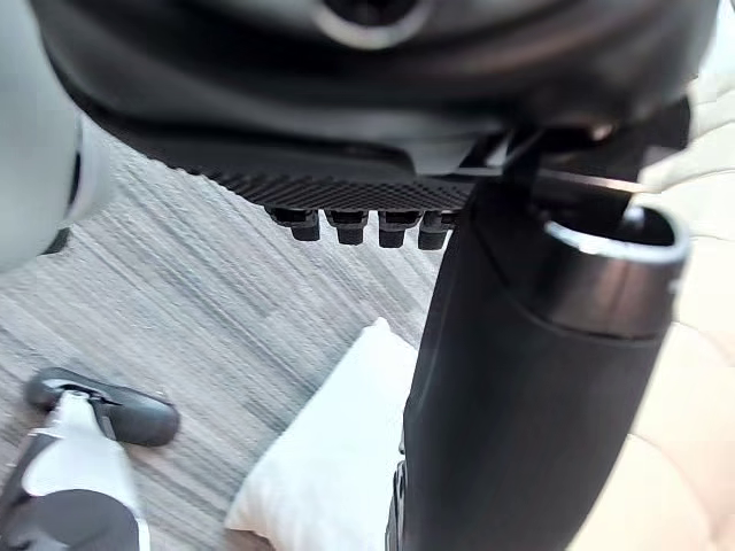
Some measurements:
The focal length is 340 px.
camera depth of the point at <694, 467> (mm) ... 435
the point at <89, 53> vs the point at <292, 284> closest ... point at <89, 53>
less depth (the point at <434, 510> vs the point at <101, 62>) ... point at <101, 62>
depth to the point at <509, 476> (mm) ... 54
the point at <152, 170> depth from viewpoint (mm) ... 526
